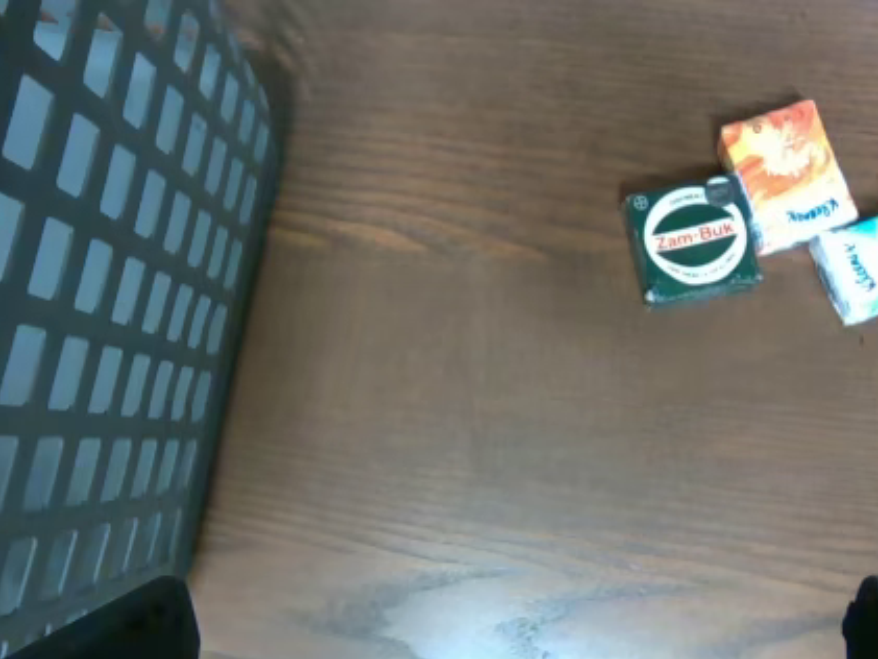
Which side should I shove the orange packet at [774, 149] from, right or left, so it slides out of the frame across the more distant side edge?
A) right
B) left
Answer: A)
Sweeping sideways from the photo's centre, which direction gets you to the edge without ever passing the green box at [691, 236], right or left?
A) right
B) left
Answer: B)
